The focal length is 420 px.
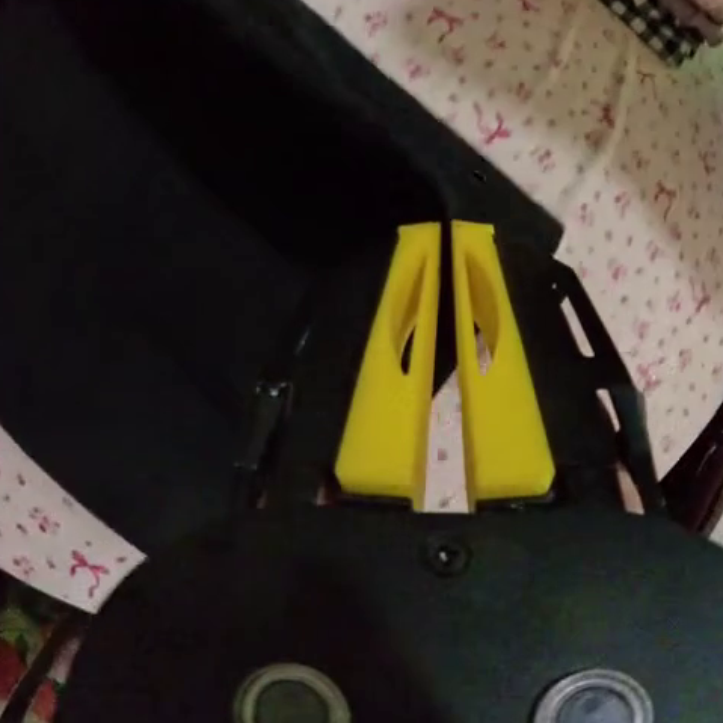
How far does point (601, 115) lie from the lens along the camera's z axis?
0.985 ft

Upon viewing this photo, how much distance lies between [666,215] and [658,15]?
24.0cm

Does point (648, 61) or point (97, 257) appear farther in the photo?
point (648, 61)

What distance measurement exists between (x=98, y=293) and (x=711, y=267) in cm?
54.3

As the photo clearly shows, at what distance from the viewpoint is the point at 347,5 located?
259 millimetres

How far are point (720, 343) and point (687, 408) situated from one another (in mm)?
85

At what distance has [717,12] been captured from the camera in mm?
220

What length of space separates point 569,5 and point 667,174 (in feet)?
0.69

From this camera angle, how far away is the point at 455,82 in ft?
0.91

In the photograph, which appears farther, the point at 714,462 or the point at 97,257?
the point at 714,462

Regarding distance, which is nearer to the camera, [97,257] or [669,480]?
[97,257]

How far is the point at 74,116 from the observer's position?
0.773 feet

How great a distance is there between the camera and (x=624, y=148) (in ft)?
1.01

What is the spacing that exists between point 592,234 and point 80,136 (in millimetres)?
408

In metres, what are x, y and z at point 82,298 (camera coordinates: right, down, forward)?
(-0.185, -0.029, 0.251)

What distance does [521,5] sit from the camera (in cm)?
27.9

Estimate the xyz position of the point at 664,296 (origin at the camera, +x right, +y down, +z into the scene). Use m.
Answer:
(0.280, -0.044, 0.325)

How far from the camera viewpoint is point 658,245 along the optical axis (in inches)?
12.59

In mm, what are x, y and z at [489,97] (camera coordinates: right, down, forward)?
(101, -211, 283)

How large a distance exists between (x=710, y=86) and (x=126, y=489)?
716 mm

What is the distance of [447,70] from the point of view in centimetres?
27.6
